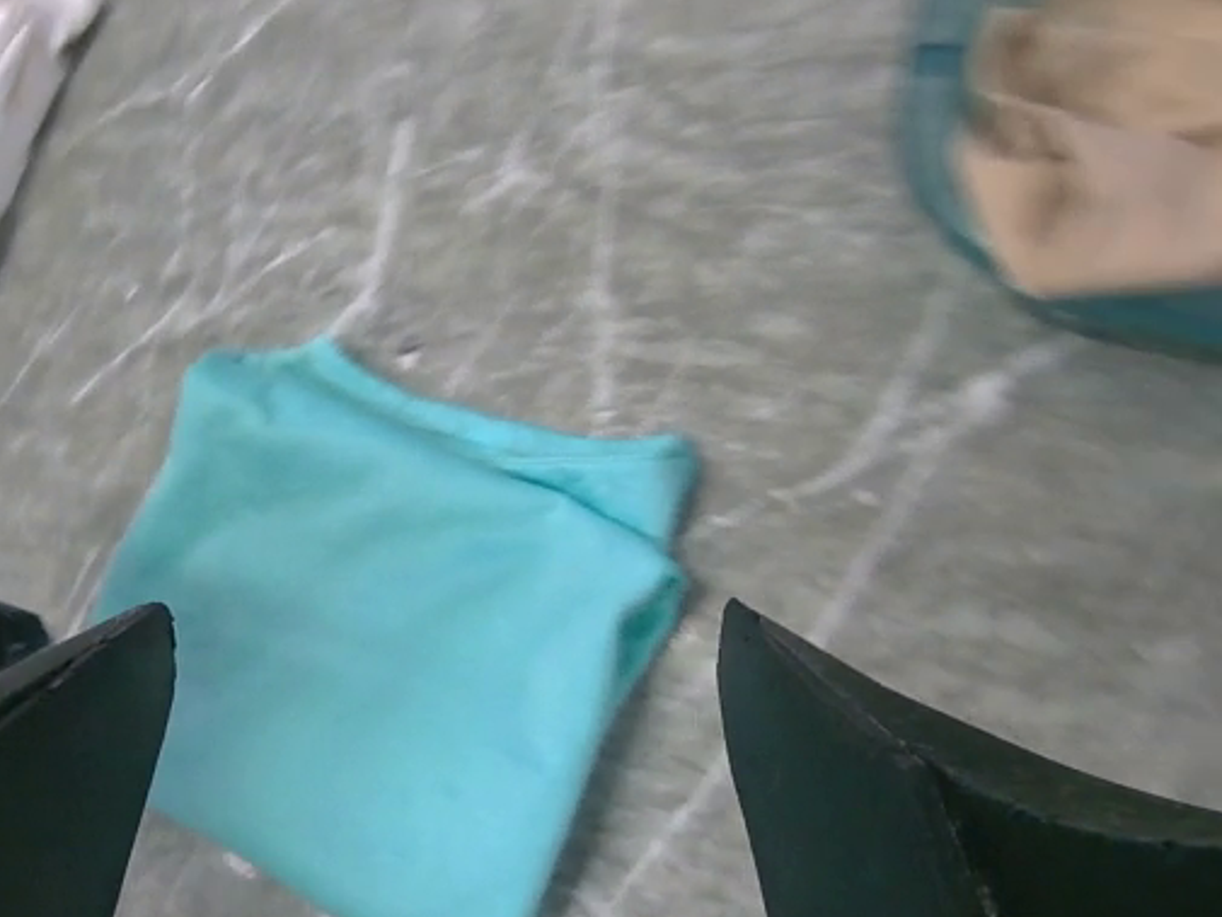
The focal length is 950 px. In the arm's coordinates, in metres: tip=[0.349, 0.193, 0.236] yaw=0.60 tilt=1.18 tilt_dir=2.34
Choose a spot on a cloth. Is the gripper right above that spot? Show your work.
Cloth: at (419, 591)
Where the gripper would land: (697, 717)
Error right in the image: about -0.101 m
Error up in the image: about 0.050 m
Image right, in the arm's axes = (cos(yaw), sin(yaw)) = (cos(0.60), sin(0.60)) = (0.825, 0.565)
Image up, in the arm's axes = (-sin(yaw), cos(yaw)) = (-0.565, 0.825)
Move = error right * image right + error up * image up = -0.101 * (0.825, 0.565) + 0.050 * (-0.565, 0.825) = (-0.112, -0.016) m
Goal = tip + move = (0.349, 0.193) + (-0.112, -0.016) = (0.237, 0.177) m
Distance to move = sqrt((-0.112)^2 + (-0.016)^2) = 0.113 m
Lined up (within 0.02 m)? 0.113 >= 0.02, so no
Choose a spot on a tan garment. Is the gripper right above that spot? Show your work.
Tan garment: at (1092, 156)
Where the gripper would land: (697, 717)
Error right in the image: about 0.128 m
Error up in the image: about 0.133 m
Image right, in the arm's axes = (cos(yaw), sin(yaw)) = (cos(0.60), sin(0.60)) = (0.825, 0.565)
Image up, in the arm's axes = (-sin(yaw), cos(yaw)) = (-0.565, 0.825)
Move = error right * image right + error up * image up = 0.128 * (0.825, 0.565) + 0.133 * (-0.565, 0.825) = (0.030, 0.182) m
Goal = tip + move = (0.349, 0.193) + (0.030, 0.182) = (0.379, 0.375) m
Distance to move = sqrt(0.030^2 + 0.182^2) = 0.184 m
Lined up (within 0.02 m)? 0.184 >= 0.02, so no
